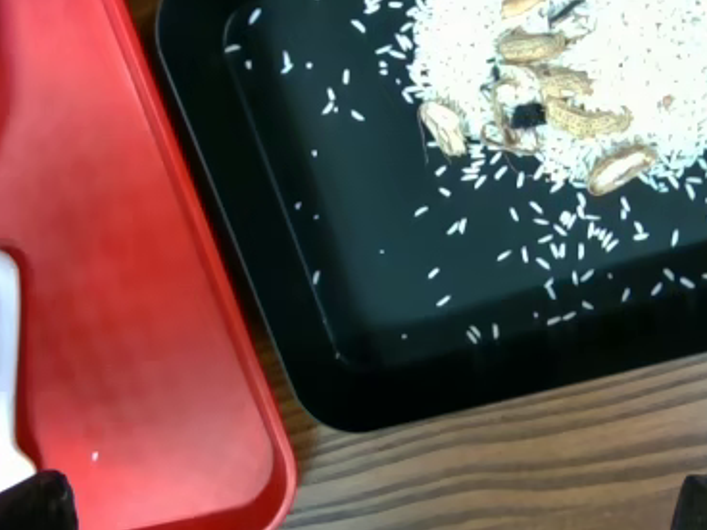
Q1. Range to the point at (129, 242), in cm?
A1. 29cm

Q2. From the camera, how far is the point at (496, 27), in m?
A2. 0.23m

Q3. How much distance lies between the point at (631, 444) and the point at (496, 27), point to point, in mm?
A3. 189mm

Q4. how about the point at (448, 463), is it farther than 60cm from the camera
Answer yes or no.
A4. no

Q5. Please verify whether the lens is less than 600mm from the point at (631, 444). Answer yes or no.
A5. yes

